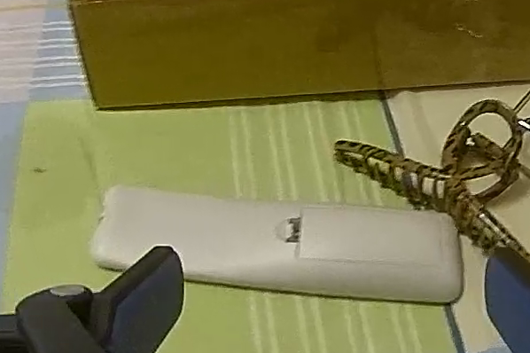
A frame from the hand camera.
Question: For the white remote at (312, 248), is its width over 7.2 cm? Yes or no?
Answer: no

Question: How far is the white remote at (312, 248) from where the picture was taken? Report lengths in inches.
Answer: Roughly 9.7 in.

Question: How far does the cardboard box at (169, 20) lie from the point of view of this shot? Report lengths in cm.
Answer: I'd estimate 27.1 cm.

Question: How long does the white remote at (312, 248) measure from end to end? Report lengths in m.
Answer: 0.147 m, roughly.

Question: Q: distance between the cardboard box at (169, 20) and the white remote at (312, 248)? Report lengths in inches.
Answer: About 4.4 in.

